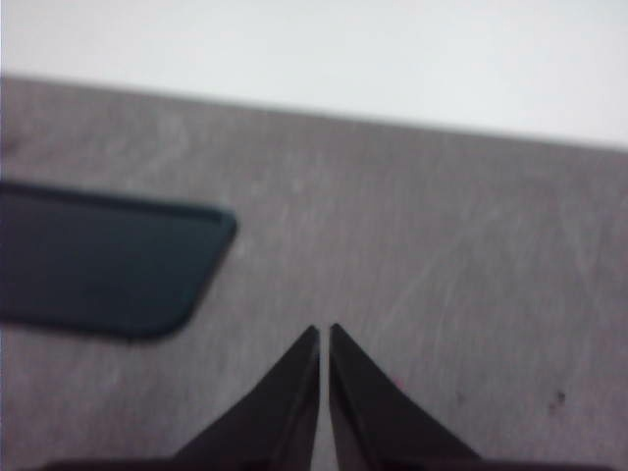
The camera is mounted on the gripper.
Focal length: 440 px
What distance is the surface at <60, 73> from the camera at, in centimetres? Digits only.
70
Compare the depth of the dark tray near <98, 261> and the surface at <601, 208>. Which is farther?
surface at <601, 208>
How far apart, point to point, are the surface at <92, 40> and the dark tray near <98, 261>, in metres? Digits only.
0.50
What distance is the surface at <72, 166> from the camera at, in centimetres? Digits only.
45
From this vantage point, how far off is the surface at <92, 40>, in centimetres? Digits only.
67
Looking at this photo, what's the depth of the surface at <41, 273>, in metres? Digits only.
0.31
